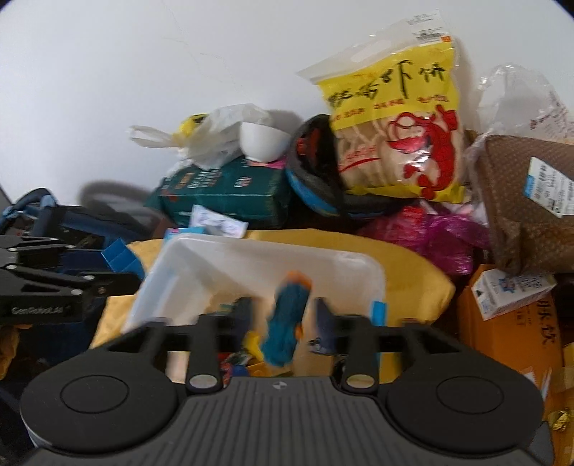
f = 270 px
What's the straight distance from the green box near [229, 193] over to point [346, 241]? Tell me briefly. That's roughly 8.8 in.
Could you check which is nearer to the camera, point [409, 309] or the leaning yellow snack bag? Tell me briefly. It's point [409, 309].
